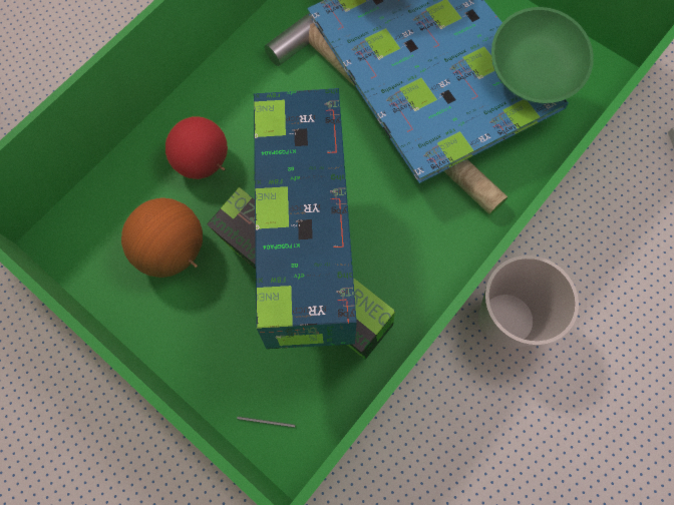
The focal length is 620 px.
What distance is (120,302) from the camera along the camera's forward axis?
608mm

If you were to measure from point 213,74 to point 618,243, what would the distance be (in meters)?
0.47

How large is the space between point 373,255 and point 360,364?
0.11 metres

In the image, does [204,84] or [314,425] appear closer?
[314,425]

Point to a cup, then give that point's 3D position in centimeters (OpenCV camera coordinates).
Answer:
(528,303), at (18.5, 4.9, 60.2)

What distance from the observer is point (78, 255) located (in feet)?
2.05

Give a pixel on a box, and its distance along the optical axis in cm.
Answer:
[302, 221], 47.0 cm

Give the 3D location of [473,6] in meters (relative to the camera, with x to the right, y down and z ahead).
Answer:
(0.145, -0.262, 0.659)

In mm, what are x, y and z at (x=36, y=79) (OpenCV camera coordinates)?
(-344, -198, 694)

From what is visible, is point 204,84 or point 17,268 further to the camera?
point 204,84

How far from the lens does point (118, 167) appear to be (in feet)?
2.15

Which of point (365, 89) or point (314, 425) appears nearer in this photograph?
point (314, 425)

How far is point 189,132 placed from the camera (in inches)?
23.49

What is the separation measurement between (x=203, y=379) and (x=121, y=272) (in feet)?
0.46

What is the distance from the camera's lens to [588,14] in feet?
2.23

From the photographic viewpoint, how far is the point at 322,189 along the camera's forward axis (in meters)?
0.48

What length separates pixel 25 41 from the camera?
0.71 meters

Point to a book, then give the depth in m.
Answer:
[428, 76], 0.632 m

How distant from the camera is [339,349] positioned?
0.59 meters

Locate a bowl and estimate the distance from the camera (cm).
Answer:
(542,55), 61.9 cm

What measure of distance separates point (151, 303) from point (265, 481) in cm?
21.0
